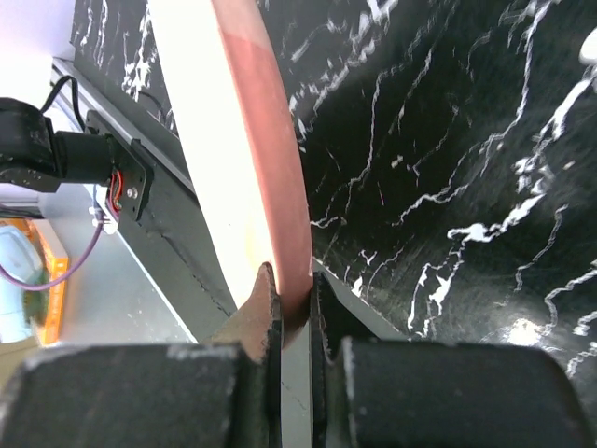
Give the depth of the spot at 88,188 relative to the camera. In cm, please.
About 54.9 cm
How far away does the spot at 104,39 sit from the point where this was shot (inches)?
About 19.3 in
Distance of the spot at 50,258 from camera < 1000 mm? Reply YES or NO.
YES
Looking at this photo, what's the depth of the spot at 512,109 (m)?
About 0.182 m
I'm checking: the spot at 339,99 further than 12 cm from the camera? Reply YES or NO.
YES
